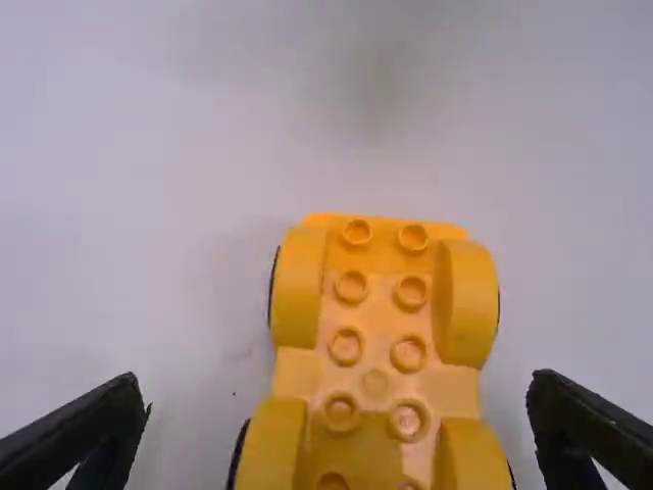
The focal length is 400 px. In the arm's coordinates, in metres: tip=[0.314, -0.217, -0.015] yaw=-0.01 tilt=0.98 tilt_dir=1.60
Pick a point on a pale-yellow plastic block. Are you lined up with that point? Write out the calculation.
Pale-yellow plastic block: at (384, 313)
Going straight down, the gripper lands at: (337, 394)
Offset right in the image ≈ 0.013 m
Offset up in the image ≈ 0.020 m
Image right, in the arm's axes = (cos(yaw), sin(yaw)) = (cos(-0.01), sin(-0.01)) = (1.000, -0.010)
Image up, in the arm's axes = (-sin(yaw), cos(yaw)) = (0.010, 1.000)
Move = offset right * image right + offset up * image up = 0.013 * (1.000, -0.010) + 0.020 * (0.010, 1.000) = (0.013, 0.020) m
Target = tip + move = (0.314, -0.217) + (0.013, 0.020) = (0.327, -0.197) m
Distance to move = sqrt(0.013^2 + 0.020^2) = 0.024 m
Lined up (within 0.02 m)? 0.024 >= 0.02, so no
